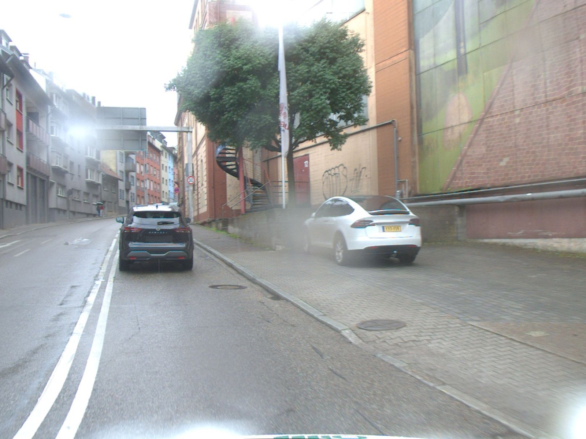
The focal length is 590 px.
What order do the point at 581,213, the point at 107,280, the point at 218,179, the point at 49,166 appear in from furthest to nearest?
1. the point at 49,166
2. the point at 218,179
3. the point at 581,213
4. the point at 107,280

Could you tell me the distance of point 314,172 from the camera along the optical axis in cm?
3098

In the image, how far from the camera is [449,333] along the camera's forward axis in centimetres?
780

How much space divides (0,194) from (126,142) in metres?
9.03

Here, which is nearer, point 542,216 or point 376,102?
point 542,216

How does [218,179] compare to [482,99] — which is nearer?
[482,99]

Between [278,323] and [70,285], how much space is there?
6203 millimetres

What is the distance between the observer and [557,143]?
1774 cm

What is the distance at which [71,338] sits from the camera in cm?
758

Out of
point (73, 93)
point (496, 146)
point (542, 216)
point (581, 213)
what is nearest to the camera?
point (581, 213)

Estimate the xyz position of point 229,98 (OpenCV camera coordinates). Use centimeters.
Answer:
(-216, -390, 1998)

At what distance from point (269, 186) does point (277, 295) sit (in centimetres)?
1915

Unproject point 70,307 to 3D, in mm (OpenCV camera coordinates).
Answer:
(-3757, 1423, 9983)

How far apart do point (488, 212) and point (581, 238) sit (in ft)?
12.1

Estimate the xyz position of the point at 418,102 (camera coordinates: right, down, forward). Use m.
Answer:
(5.01, -4.43, 23.59)

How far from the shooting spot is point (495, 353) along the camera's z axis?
267 inches

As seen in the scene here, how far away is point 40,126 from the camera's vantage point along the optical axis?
5130 cm

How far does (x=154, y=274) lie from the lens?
49.3 feet

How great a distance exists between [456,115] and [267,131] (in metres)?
6.92

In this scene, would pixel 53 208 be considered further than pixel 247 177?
Yes

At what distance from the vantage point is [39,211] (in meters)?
51.5

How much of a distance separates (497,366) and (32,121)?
171 ft

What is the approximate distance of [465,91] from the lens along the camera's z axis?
21204 millimetres
